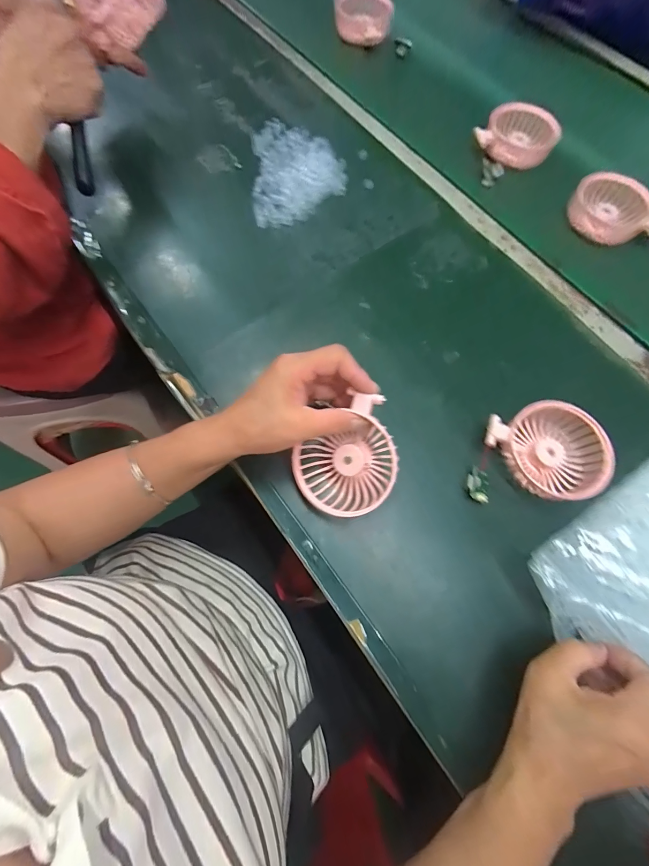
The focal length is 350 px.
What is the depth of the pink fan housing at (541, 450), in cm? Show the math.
Endpoints: (484, 445), (612, 445)
Physical size ~ 12.0 cm
Size in pixels = 612 - 484 = 128 px
Distance from the camera = focal length * physical size / size in pixels = 350 * 12.0 / 128 = 32.8 cm
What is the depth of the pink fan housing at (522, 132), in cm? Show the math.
Endpoints: (492, 160), (544, 109)
Physical size ~ 10.2 cm
Size in pixels = sqrt((544 - 492)**2 + (160 - 109)**2) = 73 px
Distance from the camera = focal length * physical size / size in pixels = 350 * 10.2 / 73 = 48.9 cm
